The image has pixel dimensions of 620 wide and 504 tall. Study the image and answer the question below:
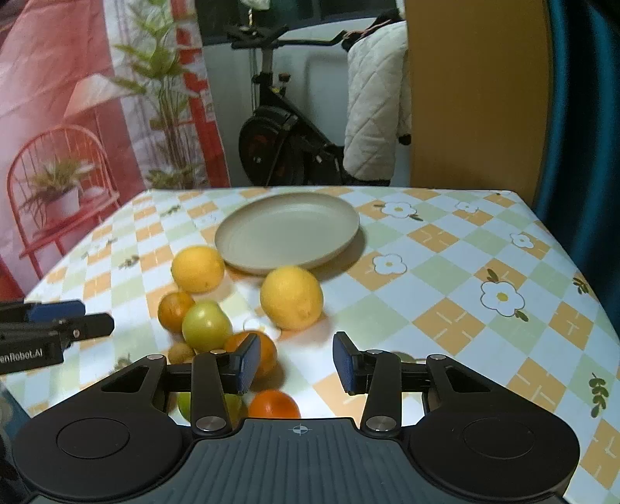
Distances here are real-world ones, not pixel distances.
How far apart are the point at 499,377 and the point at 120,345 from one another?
1.263 ft

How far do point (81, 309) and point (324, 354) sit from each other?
227 mm

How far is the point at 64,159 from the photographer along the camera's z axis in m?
0.698

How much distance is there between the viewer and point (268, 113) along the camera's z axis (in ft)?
3.931

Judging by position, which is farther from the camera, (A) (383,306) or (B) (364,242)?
(B) (364,242)

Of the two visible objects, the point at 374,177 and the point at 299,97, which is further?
the point at 299,97

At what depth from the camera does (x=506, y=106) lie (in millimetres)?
383

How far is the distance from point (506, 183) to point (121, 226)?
2.704ft

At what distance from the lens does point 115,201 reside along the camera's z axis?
920 millimetres

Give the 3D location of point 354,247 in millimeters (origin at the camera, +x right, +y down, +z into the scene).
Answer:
(73, -30, 366)

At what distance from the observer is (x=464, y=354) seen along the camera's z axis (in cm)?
21.8

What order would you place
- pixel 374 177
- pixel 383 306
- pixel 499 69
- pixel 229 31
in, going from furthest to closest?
pixel 229 31, pixel 374 177, pixel 499 69, pixel 383 306

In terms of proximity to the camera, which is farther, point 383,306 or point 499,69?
point 499,69

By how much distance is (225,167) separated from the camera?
1.228m

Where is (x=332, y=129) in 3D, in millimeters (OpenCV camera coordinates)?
(178, -735, 1367)

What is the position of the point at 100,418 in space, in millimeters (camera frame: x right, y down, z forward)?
(-46, 35, 49)

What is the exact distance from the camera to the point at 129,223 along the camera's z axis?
537 mm

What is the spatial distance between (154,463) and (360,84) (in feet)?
2.939

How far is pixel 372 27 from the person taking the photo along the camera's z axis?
65.5 centimetres

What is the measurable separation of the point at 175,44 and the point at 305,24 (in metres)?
0.763

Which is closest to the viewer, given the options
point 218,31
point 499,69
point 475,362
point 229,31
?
point 475,362

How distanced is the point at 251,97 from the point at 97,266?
4.834 ft

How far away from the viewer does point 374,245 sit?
36.3 cm
